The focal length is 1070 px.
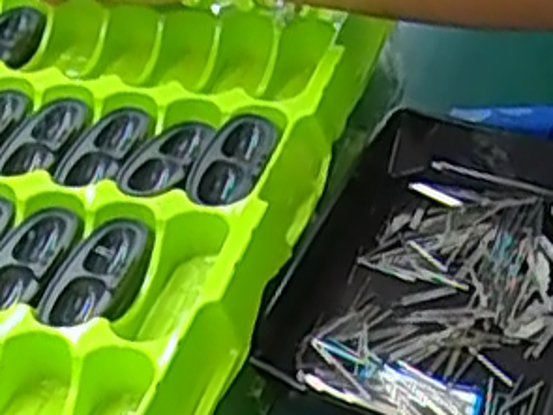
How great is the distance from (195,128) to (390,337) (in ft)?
0.43

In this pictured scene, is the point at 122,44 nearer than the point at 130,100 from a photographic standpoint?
No

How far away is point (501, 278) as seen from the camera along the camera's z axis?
460mm

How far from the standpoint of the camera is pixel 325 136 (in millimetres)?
475

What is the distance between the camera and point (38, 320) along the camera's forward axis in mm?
385

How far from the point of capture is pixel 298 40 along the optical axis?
1.777 ft

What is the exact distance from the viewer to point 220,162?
0.45 meters

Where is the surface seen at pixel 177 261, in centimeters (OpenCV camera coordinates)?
(-4.0, 2.2, 42.6)

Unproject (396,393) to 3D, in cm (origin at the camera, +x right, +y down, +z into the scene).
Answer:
(4.6, 7.2, 41.4)

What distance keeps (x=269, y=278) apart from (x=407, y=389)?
0.226 feet

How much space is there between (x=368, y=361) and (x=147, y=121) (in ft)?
0.52

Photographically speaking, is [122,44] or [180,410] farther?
[122,44]

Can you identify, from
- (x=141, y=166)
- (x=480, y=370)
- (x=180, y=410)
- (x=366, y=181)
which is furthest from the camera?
(x=366, y=181)

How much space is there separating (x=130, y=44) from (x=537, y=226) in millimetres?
234

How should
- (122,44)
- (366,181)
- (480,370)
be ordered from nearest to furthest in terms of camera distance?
1. (480,370)
2. (366,181)
3. (122,44)

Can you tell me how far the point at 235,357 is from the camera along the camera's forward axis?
1.275 ft

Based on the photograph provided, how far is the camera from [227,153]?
0.46 metres

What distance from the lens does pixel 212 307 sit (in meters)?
0.38

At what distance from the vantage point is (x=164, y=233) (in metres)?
0.42

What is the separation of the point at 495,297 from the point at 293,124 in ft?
0.37

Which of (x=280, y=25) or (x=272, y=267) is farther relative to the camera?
(x=280, y=25)

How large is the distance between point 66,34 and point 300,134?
0.17m

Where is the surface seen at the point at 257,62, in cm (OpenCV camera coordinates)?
(-1.0, -7.5, 55.7)
